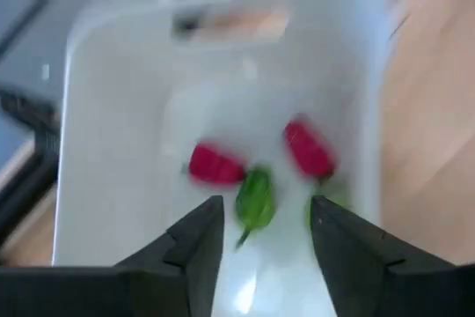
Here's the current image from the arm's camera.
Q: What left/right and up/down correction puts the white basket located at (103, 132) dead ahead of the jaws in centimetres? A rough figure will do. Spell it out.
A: Left eight centimetres and up two centimetres.
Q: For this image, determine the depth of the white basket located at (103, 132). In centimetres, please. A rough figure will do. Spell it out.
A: Fourteen centimetres.
